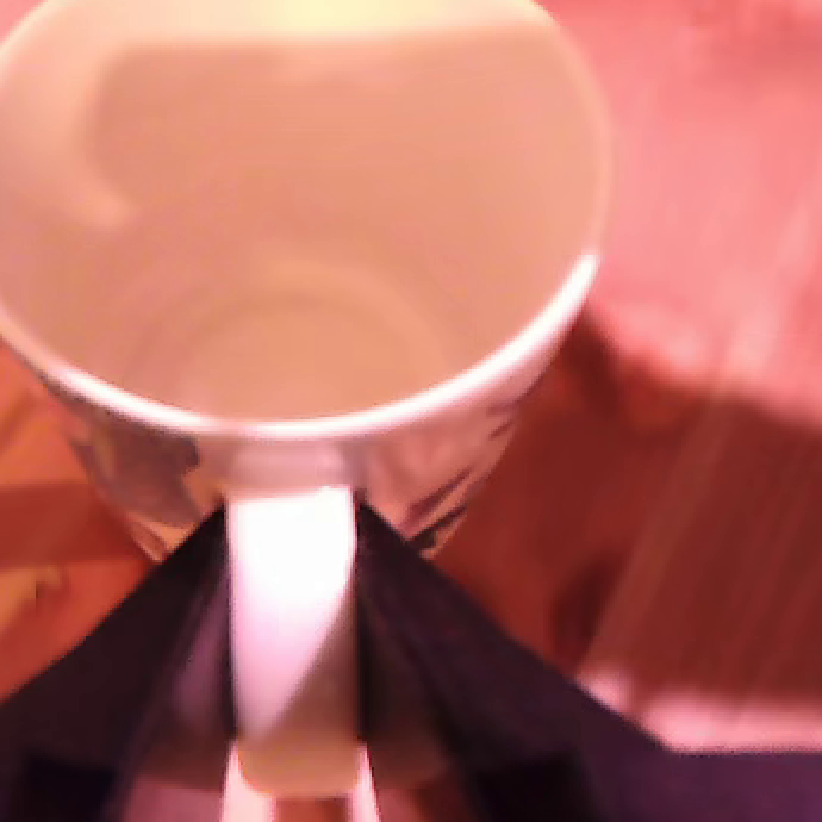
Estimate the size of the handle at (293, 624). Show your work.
Real span ≈ 3.9 cm
Edge pixels: (289, 448), (297, 796)
Span in the image = √((297 − 289)² + (796 − 448)²) = 348 px
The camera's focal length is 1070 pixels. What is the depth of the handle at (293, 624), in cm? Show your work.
Distance = focal length × real span / span in the image = 1070 × 3.9 / 348 = 12.0 cm
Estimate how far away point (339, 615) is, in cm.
11.5
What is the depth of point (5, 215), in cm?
14.3
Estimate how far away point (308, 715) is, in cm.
11.4
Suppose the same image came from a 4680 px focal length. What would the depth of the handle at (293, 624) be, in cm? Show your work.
Distance = focal length × real span / span in the image = 4680 × 3.9 / 348 = 52.4 cm
